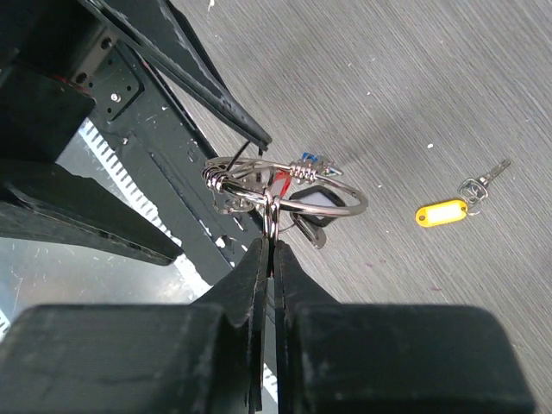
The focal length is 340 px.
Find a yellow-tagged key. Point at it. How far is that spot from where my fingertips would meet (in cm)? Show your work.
Where the fingertips would meet: pixel (270, 247), depth ≈ 14.9 cm
Yellow-tagged key: pixel (453, 210), depth ≈ 33.2 cm
Forward = object depth - fingertip depth = 33.2 - 14.9 = 18.3 cm
Right of the fingertips ≈ 17.6 cm
Down from the fingertips ≈ -1.4 cm
Straight-line distance = sqrt(forward^2 + right^2 + down^2) = sqrt(18.3^2 + 17.6^2 + (-1.4)^2) = 25.4 cm
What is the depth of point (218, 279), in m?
0.424
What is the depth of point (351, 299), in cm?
38.4
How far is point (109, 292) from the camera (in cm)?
47.7
